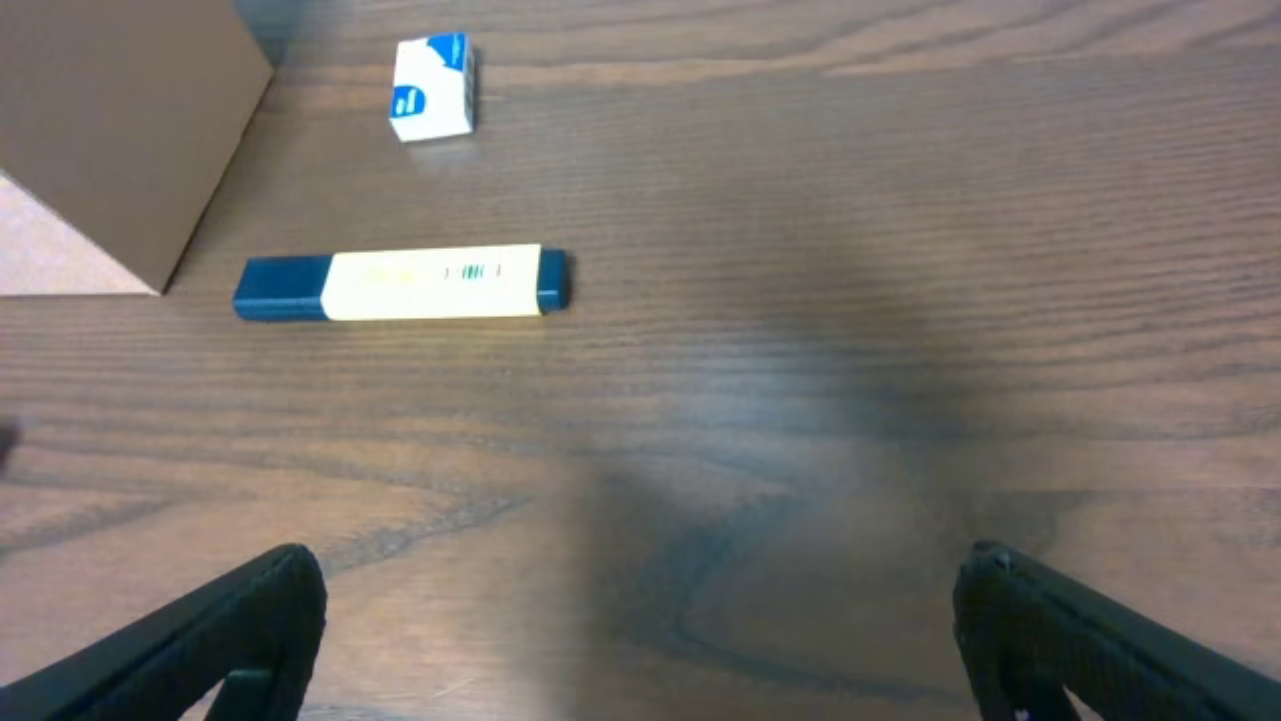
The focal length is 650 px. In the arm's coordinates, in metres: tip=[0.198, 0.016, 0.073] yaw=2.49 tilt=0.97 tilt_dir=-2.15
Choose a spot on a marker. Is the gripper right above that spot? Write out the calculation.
Marker: pixel (491, 281)
Spot straight below the gripper: (671, 661)
Offset right in the image ≈ -0.057 m
Offset up in the image ≈ 0.115 m
Image right, in the arm's axes = (cos(yaw), sin(yaw)) = (cos(2.49), sin(2.49)) = (-0.795, 0.606)
Image up, in the arm's axes = (-sin(yaw), cos(yaw)) = (-0.606, -0.795)
Move = offset right · image right + offset up · image up = -0.057 · (-0.795, 0.606) + 0.115 · (-0.606, -0.795) = (-0.024, -0.126) m
Goal = tip + move = (0.198, 0.016) + (-0.024, -0.126) = (0.174, -0.110) m
Length of the move = √((-0.024)² + (-0.126)²) = 0.128 m
Lined up (within 0.02 m)? 0.128 ≥ 0.02, so no
